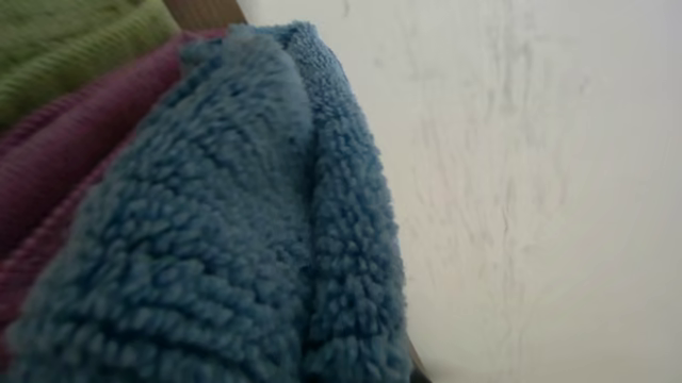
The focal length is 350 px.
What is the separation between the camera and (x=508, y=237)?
14.25 inches

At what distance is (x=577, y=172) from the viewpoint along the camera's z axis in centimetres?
28.7

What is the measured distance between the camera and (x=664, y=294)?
14.23 inches

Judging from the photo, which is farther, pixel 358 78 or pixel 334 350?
pixel 358 78

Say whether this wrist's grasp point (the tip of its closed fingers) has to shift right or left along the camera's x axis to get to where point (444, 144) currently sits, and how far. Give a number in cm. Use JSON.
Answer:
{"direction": "right", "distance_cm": 8.9}

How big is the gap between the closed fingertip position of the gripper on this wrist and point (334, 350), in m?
0.04

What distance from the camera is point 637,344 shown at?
0.43 metres

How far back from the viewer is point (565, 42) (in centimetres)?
22.2

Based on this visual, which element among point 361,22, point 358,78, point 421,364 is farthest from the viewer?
point 421,364

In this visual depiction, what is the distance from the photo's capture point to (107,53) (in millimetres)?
115

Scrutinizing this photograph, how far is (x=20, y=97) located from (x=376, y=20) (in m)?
0.21

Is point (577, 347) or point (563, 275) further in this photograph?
point (577, 347)

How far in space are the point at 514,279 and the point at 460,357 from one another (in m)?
0.28

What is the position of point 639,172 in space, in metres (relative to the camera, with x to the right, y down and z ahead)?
(0.236, -0.015, 0.272)

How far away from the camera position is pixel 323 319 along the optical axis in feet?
0.21

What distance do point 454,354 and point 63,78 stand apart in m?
0.66

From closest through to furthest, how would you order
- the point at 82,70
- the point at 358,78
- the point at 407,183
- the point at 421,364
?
the point at 82,70 → the point at 358,78 → the point at 407,183 → the point at 421,364

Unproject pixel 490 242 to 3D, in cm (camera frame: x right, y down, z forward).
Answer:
(16.0, 5.4, 37.3)

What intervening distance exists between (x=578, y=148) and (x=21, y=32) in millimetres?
331

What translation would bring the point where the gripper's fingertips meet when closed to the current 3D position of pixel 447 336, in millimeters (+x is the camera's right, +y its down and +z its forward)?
(171, 203, 469)

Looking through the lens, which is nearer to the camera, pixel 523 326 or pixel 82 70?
pixel 82 70

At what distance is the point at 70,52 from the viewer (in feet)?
0.35

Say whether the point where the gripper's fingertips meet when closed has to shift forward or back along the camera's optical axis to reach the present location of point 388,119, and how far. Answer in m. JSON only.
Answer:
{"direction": "forward", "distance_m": 0.200}

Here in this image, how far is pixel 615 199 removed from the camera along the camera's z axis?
296mm

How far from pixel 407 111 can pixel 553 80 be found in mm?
105

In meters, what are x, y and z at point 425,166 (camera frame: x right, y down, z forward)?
(0.077, -0.024, 0.322)
